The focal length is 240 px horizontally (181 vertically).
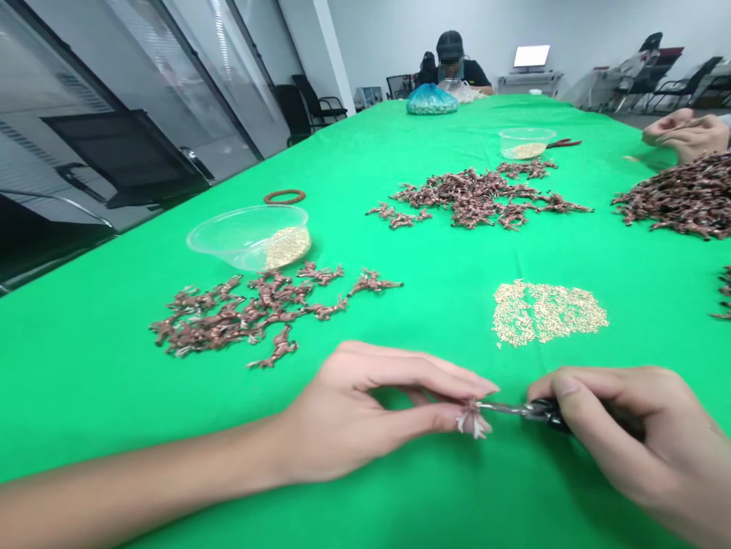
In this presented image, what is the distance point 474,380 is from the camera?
0.460ft

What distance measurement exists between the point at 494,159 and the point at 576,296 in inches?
23.33

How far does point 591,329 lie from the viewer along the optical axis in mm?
186

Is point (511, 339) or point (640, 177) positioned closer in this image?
point (511, 339)

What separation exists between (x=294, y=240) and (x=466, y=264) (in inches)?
9.35

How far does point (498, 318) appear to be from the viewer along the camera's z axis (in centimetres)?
22.0

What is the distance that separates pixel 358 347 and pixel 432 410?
2.59 inches

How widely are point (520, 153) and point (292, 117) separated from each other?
183.9 cm

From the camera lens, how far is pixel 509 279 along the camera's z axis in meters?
0.256

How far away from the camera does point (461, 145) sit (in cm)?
70.8

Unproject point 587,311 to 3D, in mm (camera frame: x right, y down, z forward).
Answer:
(224, 51, 200)

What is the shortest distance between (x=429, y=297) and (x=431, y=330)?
0.052 meters

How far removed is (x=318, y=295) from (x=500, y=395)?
0.228 metres

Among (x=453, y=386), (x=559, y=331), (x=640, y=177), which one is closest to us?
(x=453, y=386)

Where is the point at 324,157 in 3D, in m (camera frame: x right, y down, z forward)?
(-0.115, -0.466, 0.773)

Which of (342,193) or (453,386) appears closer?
(453,386)

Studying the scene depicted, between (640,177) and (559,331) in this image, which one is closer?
(559,331)

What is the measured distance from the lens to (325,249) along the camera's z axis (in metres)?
0.380

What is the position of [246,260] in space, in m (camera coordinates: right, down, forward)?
(-0.159, -0.025, 0.388)

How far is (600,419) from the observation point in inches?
3.64

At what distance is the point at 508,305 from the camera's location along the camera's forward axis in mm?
228

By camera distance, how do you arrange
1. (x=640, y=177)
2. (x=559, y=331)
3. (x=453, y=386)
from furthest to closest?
(x=640, y=177)
(x=559, y=331)
(x=453, y=386)

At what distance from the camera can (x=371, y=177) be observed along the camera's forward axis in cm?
59.2
